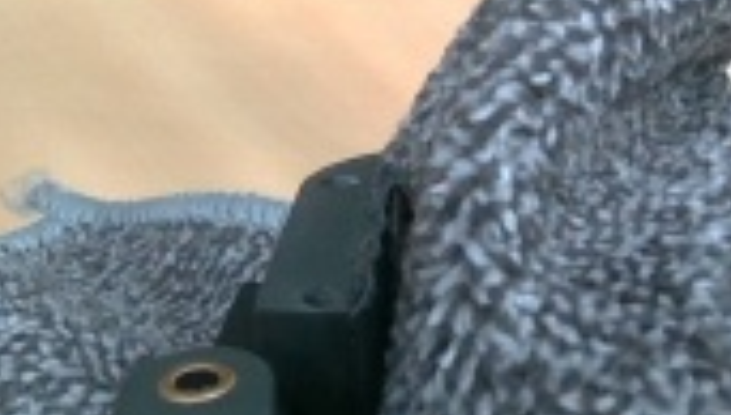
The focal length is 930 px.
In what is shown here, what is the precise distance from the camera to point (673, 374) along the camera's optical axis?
64 millimetres

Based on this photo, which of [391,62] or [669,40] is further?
[391,62]

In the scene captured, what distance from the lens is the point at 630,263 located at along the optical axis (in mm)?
70

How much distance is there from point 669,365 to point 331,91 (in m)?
0.248

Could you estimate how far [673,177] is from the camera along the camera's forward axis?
0.076 metres

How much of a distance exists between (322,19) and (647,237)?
0.281 m

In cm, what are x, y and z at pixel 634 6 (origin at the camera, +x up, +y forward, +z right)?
(1.8, 7.9, 2.4)

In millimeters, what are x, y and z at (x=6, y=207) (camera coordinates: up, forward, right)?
(0, 237, -87)

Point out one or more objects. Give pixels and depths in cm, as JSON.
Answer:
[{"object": "cloth", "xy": [621, 284], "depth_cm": 6.9}]

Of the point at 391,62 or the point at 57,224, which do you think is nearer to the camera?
the point at 57,224

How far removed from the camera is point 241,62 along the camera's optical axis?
0.309m

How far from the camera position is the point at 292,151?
277 mm

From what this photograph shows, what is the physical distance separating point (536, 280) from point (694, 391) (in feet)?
0.046

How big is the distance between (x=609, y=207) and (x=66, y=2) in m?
0.279

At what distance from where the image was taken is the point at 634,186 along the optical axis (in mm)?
75

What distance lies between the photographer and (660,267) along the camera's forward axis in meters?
0.070

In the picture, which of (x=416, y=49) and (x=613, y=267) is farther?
(x=416, y=49)

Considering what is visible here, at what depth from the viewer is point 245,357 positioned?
0.261 ft
